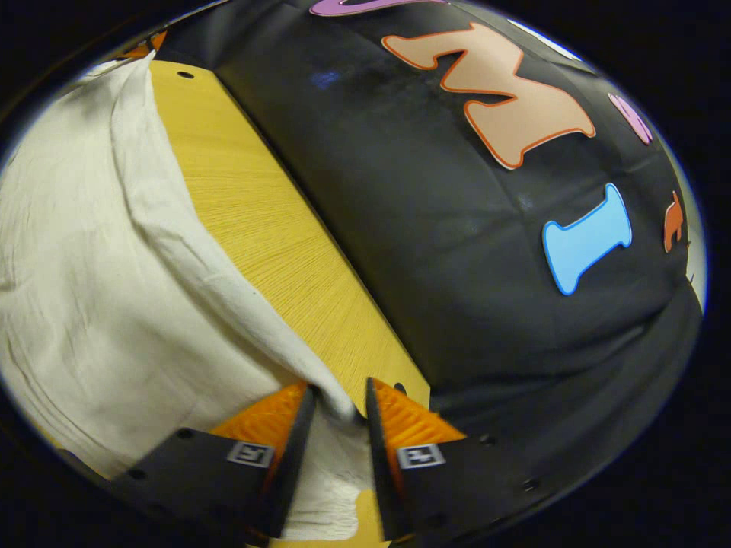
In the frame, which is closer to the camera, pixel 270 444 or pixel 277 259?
pixel 270 444

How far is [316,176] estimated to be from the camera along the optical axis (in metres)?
0.415

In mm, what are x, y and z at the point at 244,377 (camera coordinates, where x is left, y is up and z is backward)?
(76, -74, -128)

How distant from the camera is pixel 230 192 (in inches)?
10.56

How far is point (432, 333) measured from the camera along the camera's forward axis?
48.2cm

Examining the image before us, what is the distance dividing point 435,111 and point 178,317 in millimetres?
465

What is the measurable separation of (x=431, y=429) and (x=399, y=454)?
0.027 metres

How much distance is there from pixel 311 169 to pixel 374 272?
0.827 ft

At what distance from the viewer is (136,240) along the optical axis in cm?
12.0

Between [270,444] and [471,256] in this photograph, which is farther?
[471,256]

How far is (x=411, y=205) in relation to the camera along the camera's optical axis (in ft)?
1.304

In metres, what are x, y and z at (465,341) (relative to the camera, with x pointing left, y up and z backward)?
(-0.213, -0.157, -0.465)

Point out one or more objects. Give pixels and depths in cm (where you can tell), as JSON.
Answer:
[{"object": "table", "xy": [267, 221], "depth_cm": 31.1}, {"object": "trousers", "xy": [98, 288]}]

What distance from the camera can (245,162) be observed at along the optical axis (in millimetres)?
329

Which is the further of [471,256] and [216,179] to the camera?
[471,256]

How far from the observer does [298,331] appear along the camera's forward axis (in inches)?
10.17

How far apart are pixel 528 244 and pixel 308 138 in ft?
1.512

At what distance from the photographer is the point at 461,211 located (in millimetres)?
382
